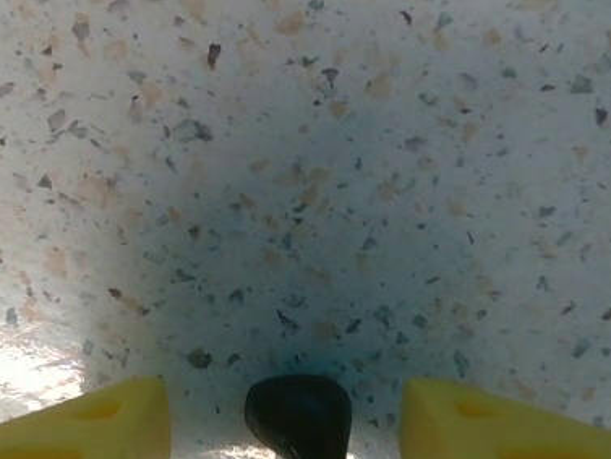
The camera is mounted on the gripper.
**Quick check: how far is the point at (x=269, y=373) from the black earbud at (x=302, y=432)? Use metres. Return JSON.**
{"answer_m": 0.011}

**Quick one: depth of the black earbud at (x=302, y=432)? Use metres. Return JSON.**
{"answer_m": 0.098}

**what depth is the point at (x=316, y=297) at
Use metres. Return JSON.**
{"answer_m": 0.102}

